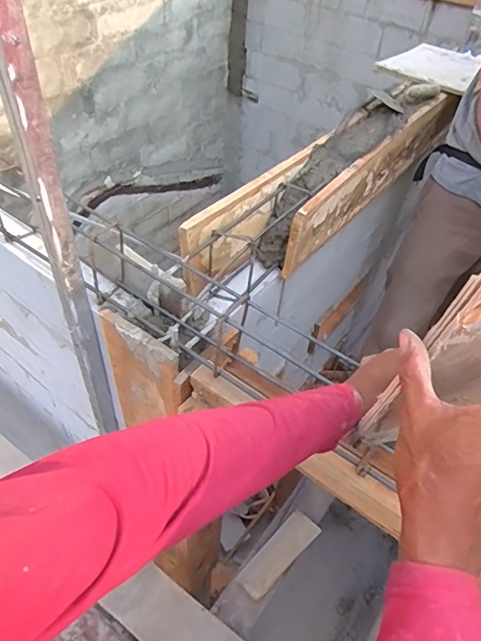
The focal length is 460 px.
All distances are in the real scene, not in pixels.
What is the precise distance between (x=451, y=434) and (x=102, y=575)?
24.8 centimetres

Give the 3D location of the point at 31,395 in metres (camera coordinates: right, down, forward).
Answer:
(-0.717, 0.256, 1.589)

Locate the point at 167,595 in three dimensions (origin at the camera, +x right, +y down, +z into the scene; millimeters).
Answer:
(-197, 744, 1263)

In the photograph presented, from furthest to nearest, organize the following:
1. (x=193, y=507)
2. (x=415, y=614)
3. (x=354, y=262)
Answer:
(x=354, y=262) → (x=193, y=507) → (x=415, y=614)

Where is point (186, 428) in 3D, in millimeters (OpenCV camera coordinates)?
(-45, 90, 390)

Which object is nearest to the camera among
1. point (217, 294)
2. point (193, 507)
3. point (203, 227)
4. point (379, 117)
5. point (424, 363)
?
point (424, 363)

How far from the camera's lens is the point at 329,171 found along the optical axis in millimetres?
990

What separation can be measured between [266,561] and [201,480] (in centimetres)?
116.3

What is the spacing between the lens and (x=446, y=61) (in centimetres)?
144.5

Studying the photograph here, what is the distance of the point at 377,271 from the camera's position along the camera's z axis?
1698 mm

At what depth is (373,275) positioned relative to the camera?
168.7cm

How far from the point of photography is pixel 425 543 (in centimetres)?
29.8

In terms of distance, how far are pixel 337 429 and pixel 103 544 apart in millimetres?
262

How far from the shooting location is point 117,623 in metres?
1.211

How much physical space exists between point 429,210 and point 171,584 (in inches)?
47.85

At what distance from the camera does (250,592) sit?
4.384 feet

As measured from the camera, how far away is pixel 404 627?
0.939 ft

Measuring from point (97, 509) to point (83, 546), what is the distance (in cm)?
2.3

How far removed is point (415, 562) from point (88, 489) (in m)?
0.217

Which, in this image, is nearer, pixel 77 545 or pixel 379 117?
pixel 77 545

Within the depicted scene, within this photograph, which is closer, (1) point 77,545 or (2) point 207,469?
(1) point 77,545

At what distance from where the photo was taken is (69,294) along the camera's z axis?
79.8cm
